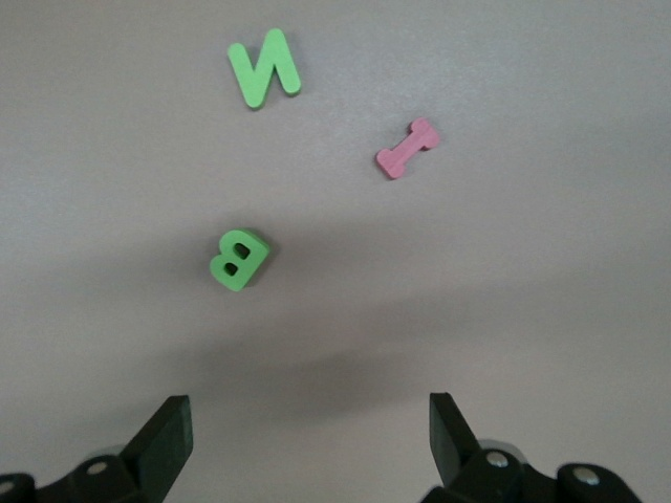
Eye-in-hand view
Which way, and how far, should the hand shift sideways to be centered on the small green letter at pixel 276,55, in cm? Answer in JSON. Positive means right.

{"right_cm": -1.9}

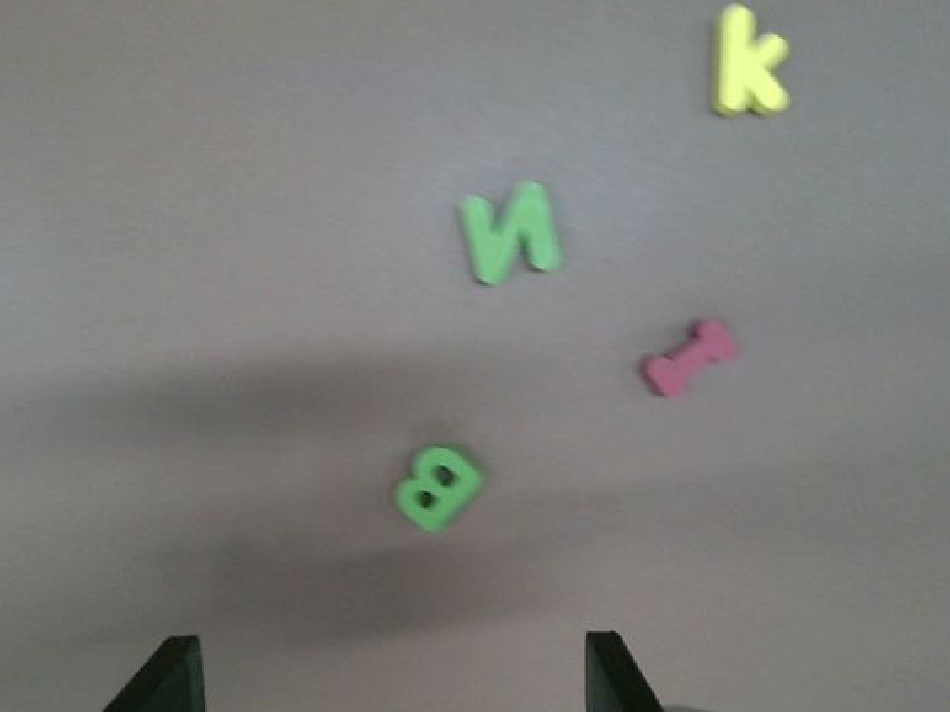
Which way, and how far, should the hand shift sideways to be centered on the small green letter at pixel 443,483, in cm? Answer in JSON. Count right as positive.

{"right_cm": 1.4}

